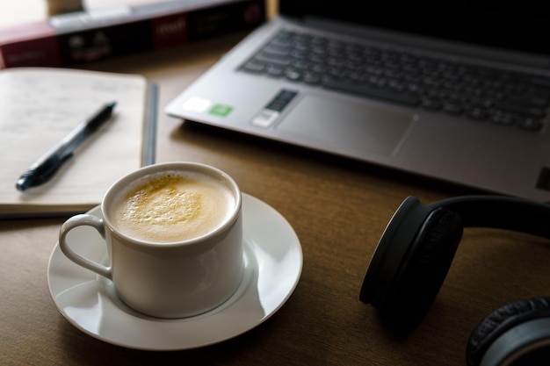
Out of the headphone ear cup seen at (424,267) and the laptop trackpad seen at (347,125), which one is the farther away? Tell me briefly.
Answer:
That's the laptop trackpad.
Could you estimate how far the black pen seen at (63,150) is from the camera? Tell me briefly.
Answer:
64.8 cm.
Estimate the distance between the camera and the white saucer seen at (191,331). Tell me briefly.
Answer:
Depth: 49.0 cm.
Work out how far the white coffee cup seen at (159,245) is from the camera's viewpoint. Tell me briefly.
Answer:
That's 47.4 cm.
